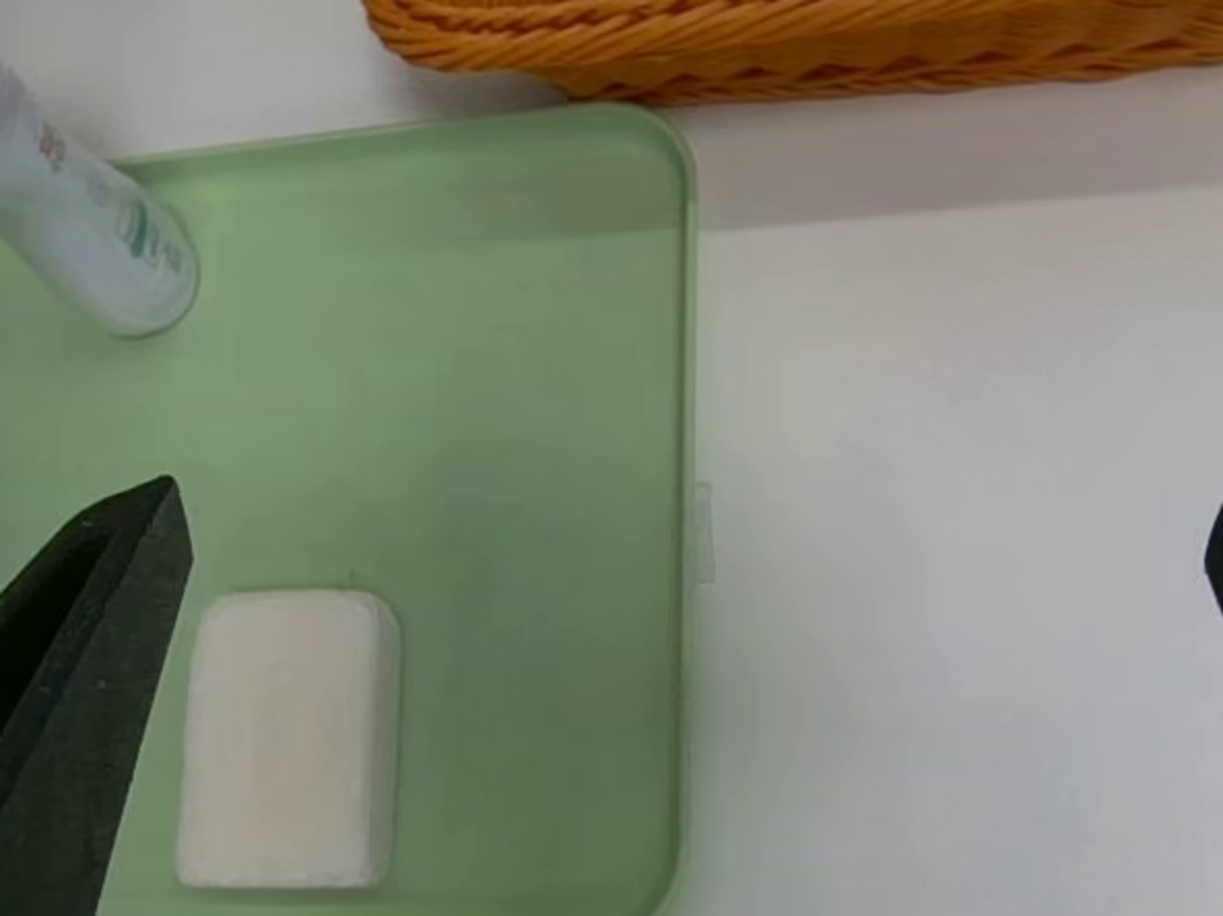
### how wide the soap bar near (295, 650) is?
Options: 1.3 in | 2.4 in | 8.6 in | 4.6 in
2.4 in

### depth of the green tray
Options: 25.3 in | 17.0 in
17.0 in

